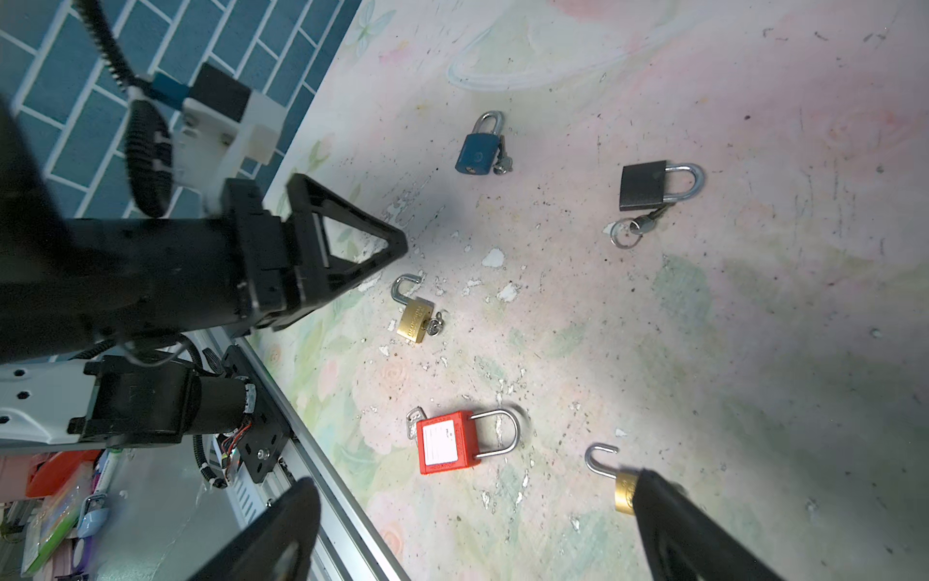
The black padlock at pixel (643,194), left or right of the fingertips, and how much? Probably 4.9 inches to the right.
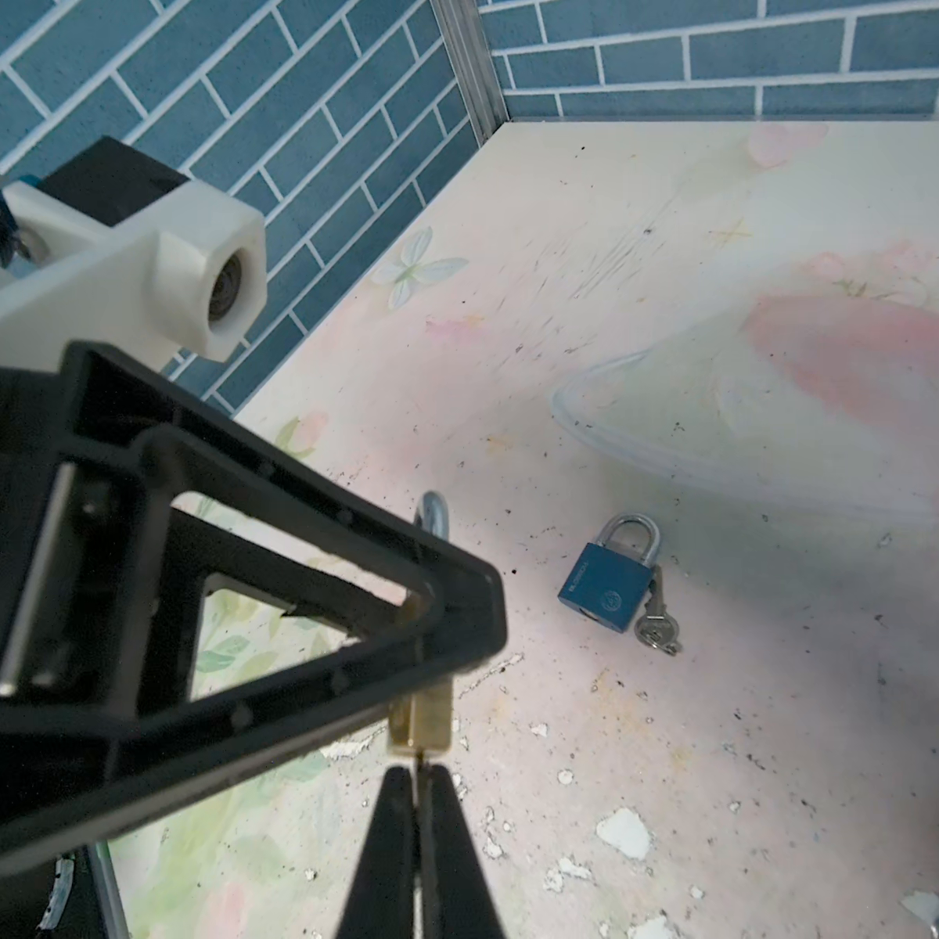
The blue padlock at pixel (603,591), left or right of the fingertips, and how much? Probably 4.1 inches to the right.
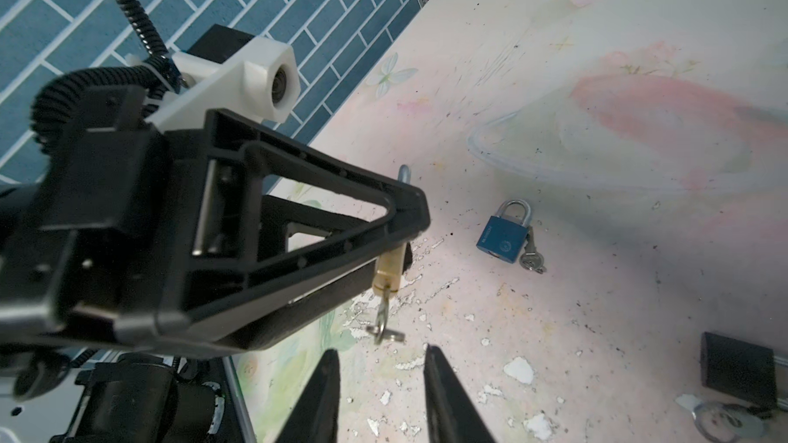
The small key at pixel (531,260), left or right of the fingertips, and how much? Probably 5.8 inches to the right.
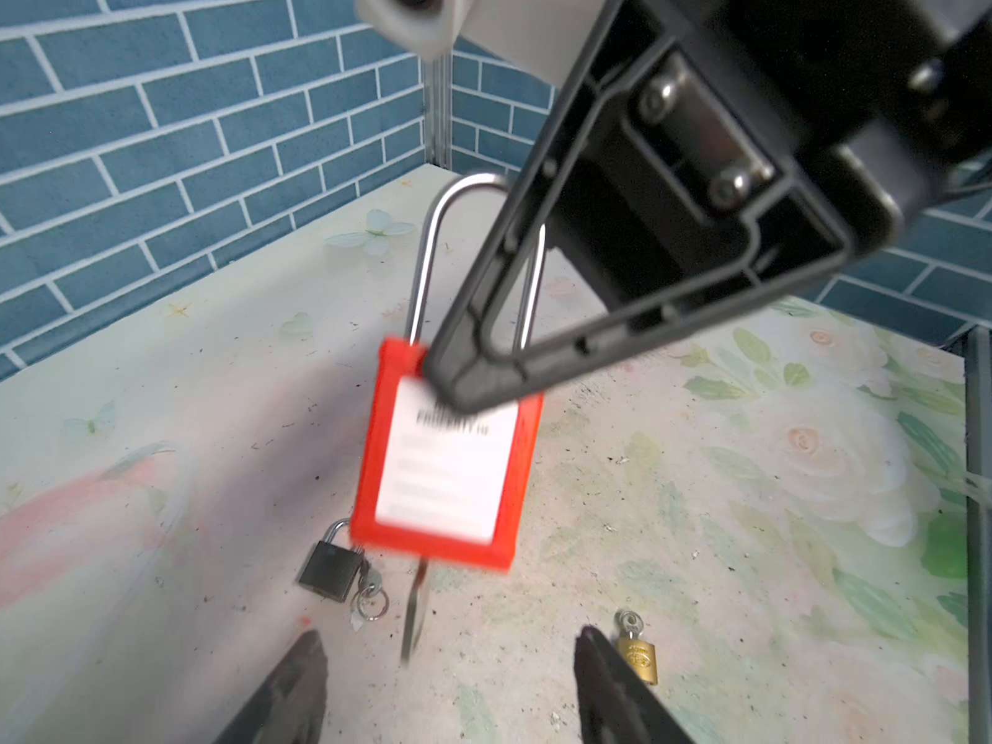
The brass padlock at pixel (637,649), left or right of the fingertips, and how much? Probably 4.6 inches to the right.
